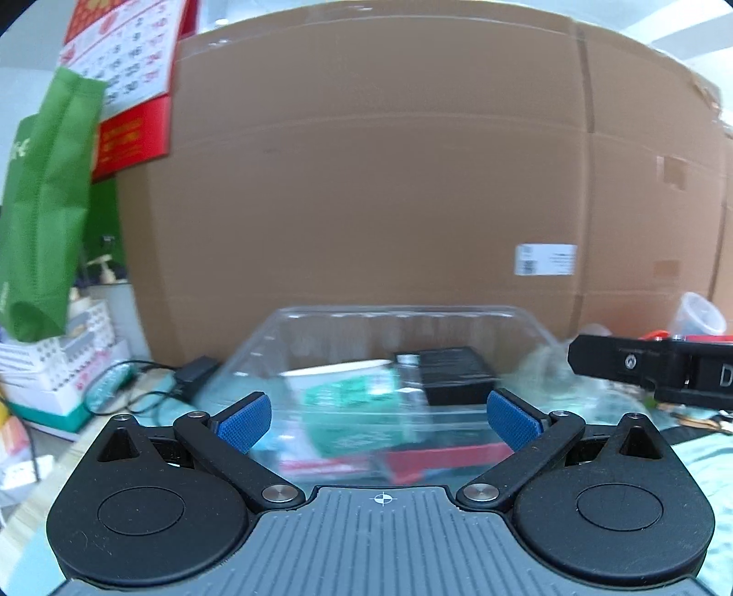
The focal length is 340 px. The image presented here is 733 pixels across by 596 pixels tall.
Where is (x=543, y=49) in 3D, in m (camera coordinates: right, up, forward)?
(0.198, 0.319, 0.294)

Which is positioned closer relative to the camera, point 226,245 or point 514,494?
point 514,494

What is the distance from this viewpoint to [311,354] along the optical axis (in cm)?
42.4

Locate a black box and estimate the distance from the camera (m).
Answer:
(454, 374), 0.328 m

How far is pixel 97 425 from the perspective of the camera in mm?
335

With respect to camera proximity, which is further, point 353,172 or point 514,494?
point 353,172

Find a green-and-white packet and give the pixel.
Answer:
(348, 394)

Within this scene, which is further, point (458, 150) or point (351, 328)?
point (351, 328)

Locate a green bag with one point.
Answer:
[46,206]

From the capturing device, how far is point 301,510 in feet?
0.183

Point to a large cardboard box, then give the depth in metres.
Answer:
(390,184), 0.373 metres

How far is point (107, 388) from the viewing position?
39.9 cm

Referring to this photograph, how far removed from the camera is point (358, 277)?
1.362 ft

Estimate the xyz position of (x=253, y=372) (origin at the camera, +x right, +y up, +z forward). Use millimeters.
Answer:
(-121, -58, 308)

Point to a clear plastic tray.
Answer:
[527,328]

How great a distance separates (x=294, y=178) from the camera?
1.230ft

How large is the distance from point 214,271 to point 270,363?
0.555 ft

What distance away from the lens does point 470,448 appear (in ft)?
0.827

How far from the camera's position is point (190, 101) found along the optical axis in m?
0.339

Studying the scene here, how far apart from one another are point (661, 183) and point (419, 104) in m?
0.363

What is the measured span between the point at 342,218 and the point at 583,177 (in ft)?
1.004

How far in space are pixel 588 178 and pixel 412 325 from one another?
29.5 centimetres
